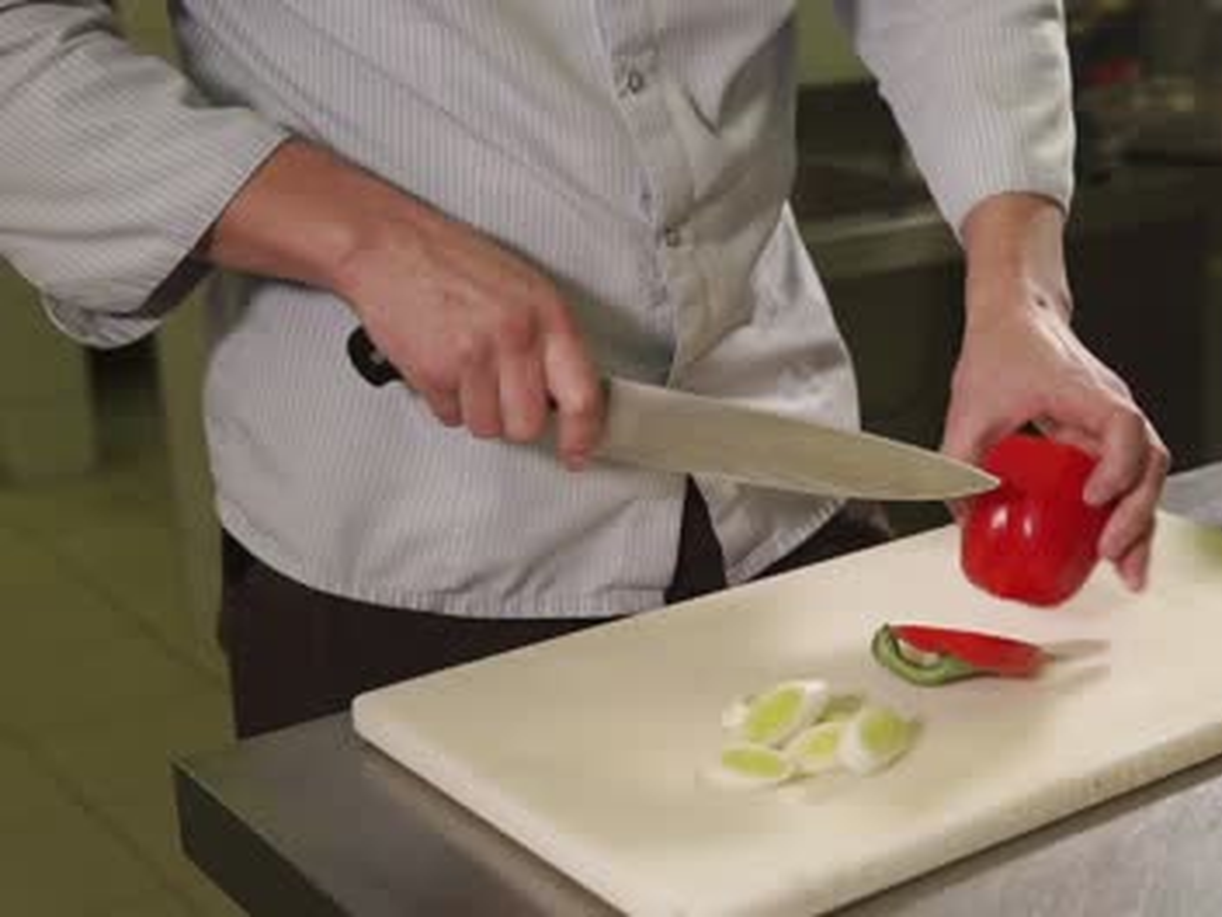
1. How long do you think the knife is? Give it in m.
Roughly 0.34 metres
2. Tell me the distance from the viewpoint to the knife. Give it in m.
Roughly 1.76 metres
